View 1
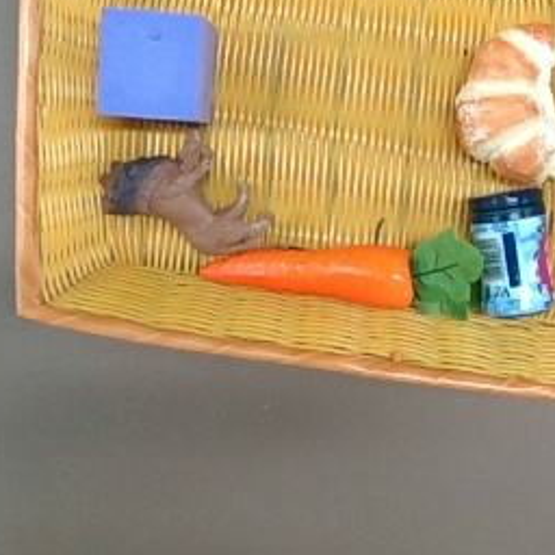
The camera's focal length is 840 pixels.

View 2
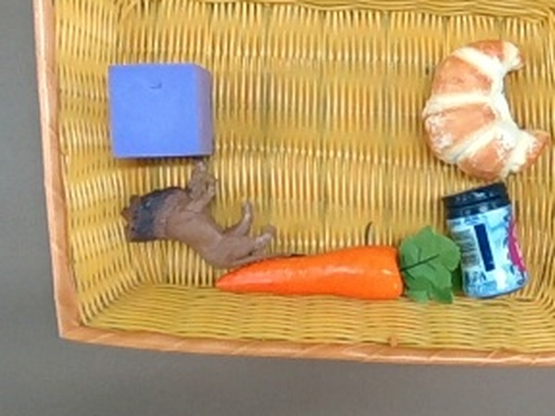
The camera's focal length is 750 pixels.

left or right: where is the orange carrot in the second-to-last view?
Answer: right
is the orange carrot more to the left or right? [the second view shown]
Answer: right
